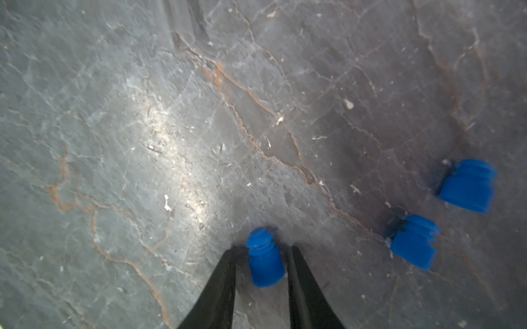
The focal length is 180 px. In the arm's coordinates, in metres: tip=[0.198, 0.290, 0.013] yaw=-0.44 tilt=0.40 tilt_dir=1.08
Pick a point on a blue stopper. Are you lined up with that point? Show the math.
Blue stopper: at (264, 261)
Spot straight below the gripper: (260, 264)
Gap right in the image ≈ 0.001 m
Gap up in the image ≈ 0.004 m
Image right, in the arm's axes = (cos(yaw), sin(yaw)) = (cos(-0.44), sin(-0.44)) = (0.905, -0.426)
Image up, in the arm's axes = (-sin(yaw), cos(yaw)) = (0.426, 0.905)
Move = gap right * image right + gap up * image up = 0.001 * (0.905, -0.426) + 0.004 * (0.426, 0.905) = (0.003, 0.003) m
New position = tip + move = (0.198, 0.290) + (0.003, 0.003) = (0.201, 0.293) m
Distance to move = sqrt(0.003^2 + 0.003^2) = 0.004 m
Lined up (within 0.02 m)? 0.004 < 0.02, so yes
